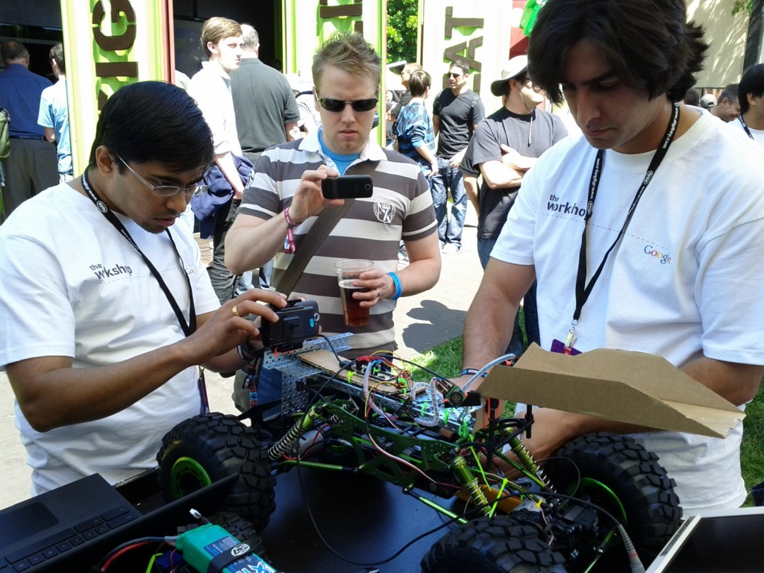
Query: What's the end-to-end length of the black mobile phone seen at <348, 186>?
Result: 0.11 metres
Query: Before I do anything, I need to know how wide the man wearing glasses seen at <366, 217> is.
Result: 0.42 metres
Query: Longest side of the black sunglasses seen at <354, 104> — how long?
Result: 0.12 metres
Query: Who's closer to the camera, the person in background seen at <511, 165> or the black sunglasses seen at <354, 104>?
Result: the black sunglasses
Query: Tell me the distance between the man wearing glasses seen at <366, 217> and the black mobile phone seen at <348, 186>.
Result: 0.20 metres
